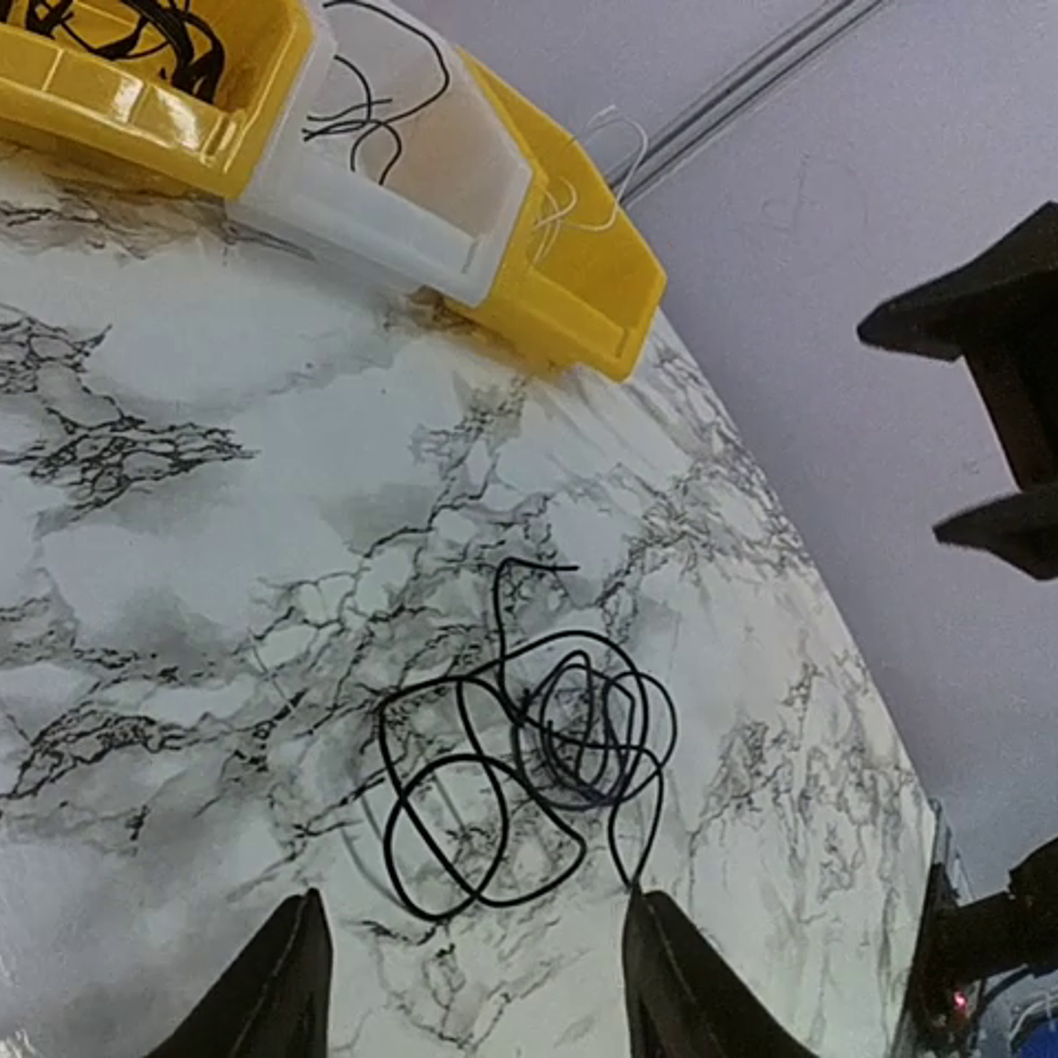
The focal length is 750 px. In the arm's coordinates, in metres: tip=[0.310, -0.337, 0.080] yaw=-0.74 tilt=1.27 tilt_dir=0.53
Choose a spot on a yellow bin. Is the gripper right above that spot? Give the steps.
Yellow bin: at (3, 78)
Spot straight below the gripper: (239, 967)
Offset right in the picture: about -0.152 m
Offset up in the picture: about 0.186 m
Picture right, in the arm's axes = (cos(yaw), sin(yaw)) = (cos(-0.74), sin(-0.74)) = (0.738, -0.674)
Picture up, in the arm's axes = (-sin(yaw), cos(yaw)) = (0.674, 0.738)
Move = offset right * picture right + offset up * picture up = -0.152 * (0.738, -0.674) + 0.186 * (0.674, 0.738) = (0.013, 0.240) m
Target = tip + move = (0.310, -0.337) + (0.013, 0.240) = (0.323, -0.097) m
Distance to move = sqrt(0.013^2 + 0.240^2) = 0.240 m
Lined up (within 0.02 m)? 0.240 >= 0.02, so no
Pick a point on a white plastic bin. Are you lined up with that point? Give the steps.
White plastic bin: at (435, 225)
Spot straight below the gripper: (239, 967)
Offset right in the picture: about 0.006 m
Offset up in the picture: about 0.262 m
Picture right, in the arm's axes = (cos(yaw), sin(yaw)) = (cos(-0.74), sin(-0.74)) = (0.738, -0.674)
Picture up, in the arm's axes = (-sin(yaw), cos(yaw)) = (0.674, 0.738)
Move = offset right * picture right + offset up * picture up = 0.006 * (0.738, -0.674) + 0.262 * (0.674, 0.738) = (0.181, 0.189) m
Target = tip + move = (0.310, -0.337) + (0.181, 0.189) = (0.491, -0.148) m
Distance to move = sqrt(0.181^2 + 0.189^2) = 0.262 m
Lined up (within 0.02 m)? 0.262 >= 0.02, so no
